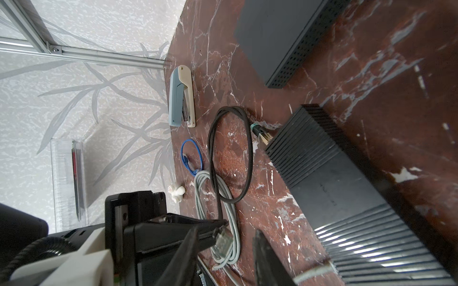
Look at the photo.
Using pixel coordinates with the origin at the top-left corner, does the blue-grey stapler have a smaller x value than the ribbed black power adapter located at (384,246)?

Yes.

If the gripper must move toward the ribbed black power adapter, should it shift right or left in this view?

Right.

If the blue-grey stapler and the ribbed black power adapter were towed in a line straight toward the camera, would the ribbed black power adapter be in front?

Yes.

